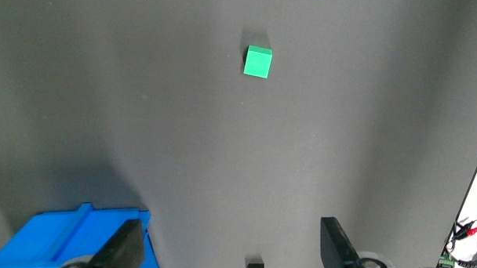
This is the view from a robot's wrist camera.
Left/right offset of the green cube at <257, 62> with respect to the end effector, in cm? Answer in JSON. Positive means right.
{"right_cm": 1.8}

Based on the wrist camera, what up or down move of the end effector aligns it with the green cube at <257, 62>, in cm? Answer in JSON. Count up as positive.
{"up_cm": 12.5}

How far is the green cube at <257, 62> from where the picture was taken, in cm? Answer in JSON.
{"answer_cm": 43.3}

